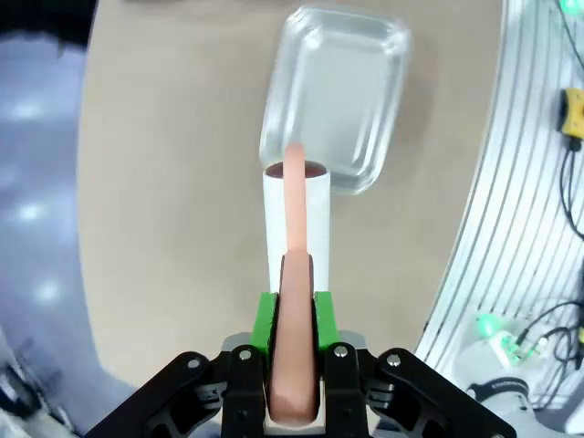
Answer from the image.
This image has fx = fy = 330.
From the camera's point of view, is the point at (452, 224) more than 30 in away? No.
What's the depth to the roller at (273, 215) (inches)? About 8.0 in.
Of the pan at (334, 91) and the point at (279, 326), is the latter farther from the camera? No.
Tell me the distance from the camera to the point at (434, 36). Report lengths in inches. About 12.5 in.
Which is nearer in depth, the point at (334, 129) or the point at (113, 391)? The point at (334, 129).
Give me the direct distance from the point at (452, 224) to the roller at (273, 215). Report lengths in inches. About 10.7 in.
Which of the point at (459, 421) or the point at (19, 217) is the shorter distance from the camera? The point at (459, 421).
